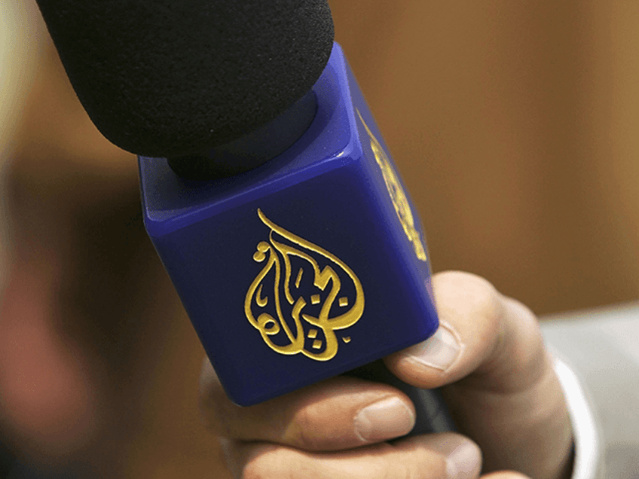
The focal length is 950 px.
Input: Along whichever side is longest, how long is the gold arabic calligraphy logo seen at (291, 298)? No need to be exact.
Output: About 4 centimeters.
Input: How long does the al jazeera logo seen at (396, 194) measure from end to end? No need to be exact.
Output: About 4 centimeters.
Input: Check whether the gold arabic calligraphy logo seen at (291, 298) measures more than 1 centimeter from side to side.
Output: Yes.
